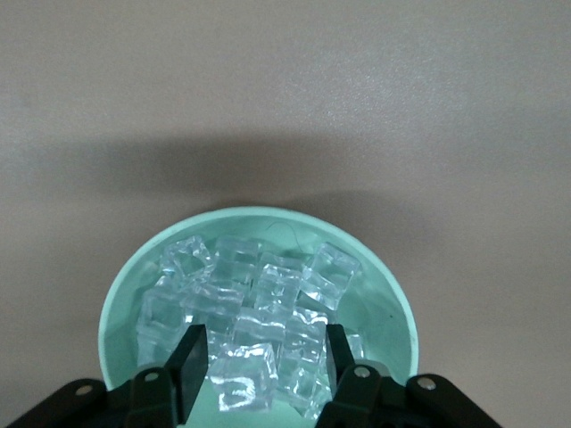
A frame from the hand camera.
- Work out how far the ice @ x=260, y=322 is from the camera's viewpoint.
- 170 mm or so.
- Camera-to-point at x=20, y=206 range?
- The point at x=20, y=206 sits about 188 mm away.
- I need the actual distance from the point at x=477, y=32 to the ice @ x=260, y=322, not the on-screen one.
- Around 174 mm.
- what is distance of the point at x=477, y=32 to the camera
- Around 162 mm.
